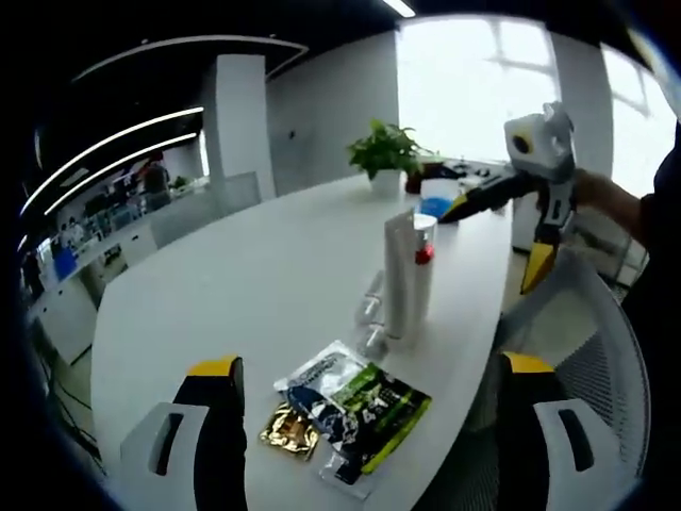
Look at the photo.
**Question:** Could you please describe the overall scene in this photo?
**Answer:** A white table stands in a bright office-like room with large windows, with shiny packets, some upright containers and a potted plant on it. Two gripper jaws with yellow tips frame the near edge of the view. On the right, a person's arm holds another gripper device over the table, next to a grey chair.

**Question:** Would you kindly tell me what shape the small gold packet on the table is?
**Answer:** The small gold packet is roughly square and flat.

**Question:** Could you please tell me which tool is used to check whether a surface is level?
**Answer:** A spirit level.

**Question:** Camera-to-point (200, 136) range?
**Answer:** 355.9 centimeters.

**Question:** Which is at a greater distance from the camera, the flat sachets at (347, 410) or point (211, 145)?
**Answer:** Point (211, 145).

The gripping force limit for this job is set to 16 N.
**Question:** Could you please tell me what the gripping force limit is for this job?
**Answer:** It is 16 N.

